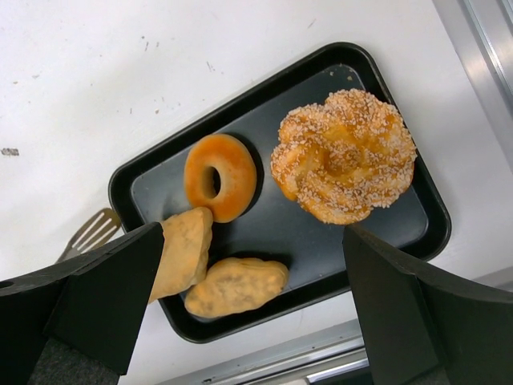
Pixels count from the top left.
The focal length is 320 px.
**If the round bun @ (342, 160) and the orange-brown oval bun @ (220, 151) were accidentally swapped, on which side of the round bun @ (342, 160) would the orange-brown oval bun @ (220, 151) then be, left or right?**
right

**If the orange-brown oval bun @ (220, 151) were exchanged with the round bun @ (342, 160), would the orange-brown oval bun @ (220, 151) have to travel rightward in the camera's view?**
yes

